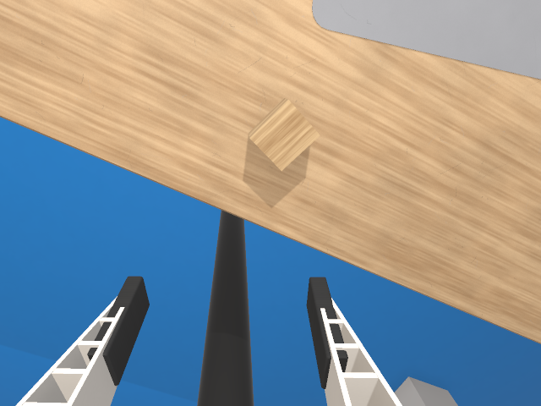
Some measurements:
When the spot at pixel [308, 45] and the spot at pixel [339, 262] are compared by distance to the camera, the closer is the spot at pixel [308, 45].
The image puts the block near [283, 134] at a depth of 23.1 centimeters.
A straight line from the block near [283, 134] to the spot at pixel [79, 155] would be 115.5 centimeters long.
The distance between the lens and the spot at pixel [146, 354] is 149.2 centimeters.
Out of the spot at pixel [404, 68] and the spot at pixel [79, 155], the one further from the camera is the spot at pixel [79, 155].
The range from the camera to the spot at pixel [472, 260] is 32.1 centimeters.
